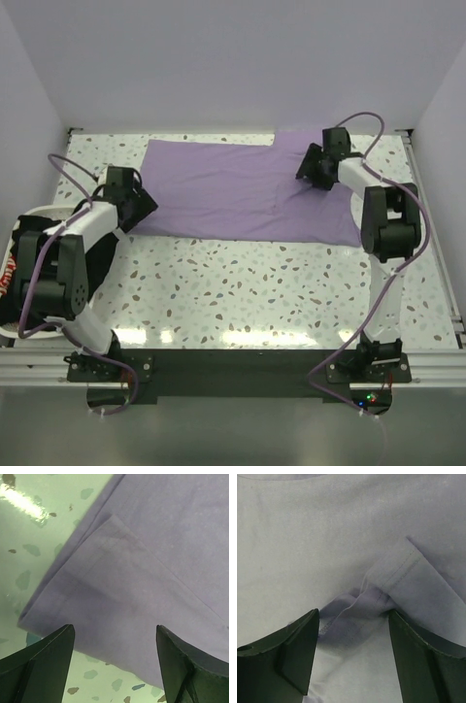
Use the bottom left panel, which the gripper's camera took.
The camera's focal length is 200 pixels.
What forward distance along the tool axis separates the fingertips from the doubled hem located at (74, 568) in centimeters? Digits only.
5
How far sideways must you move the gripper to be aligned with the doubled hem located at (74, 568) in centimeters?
3 left
